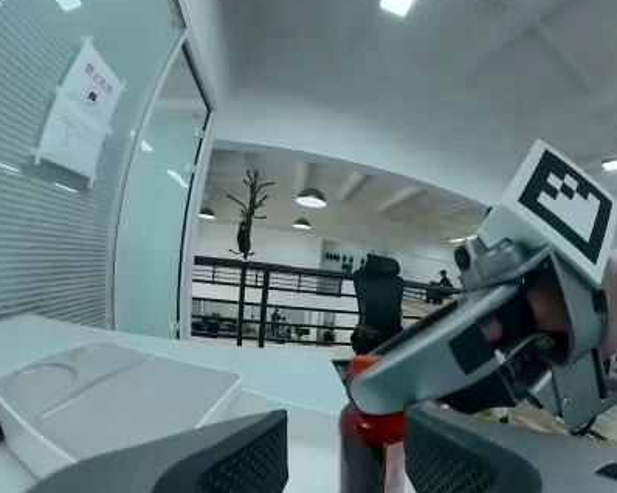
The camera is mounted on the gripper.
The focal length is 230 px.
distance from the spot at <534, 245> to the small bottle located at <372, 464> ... 0.14 meters
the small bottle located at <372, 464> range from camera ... 0.08 meters
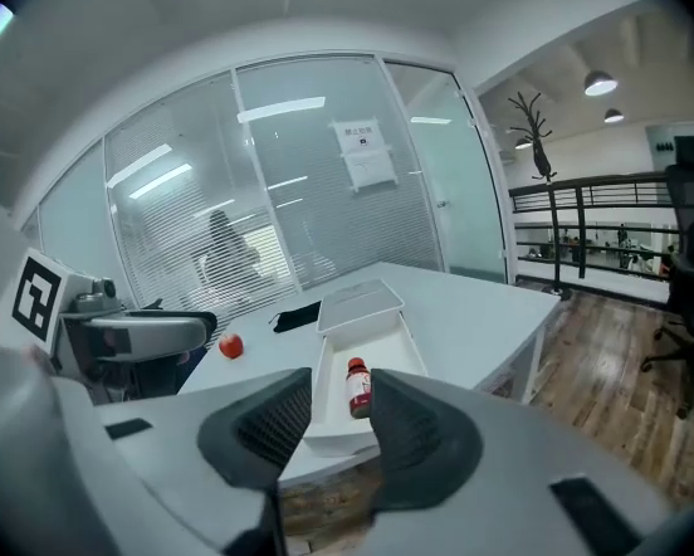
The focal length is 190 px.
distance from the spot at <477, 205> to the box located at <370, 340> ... 1.76 meters
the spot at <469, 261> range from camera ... 1.92 meters
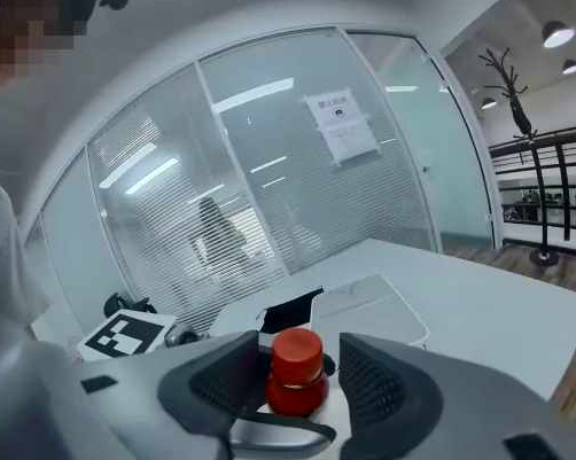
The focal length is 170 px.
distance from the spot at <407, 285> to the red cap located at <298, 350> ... 0.48 meters
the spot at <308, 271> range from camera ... 0.92 meters
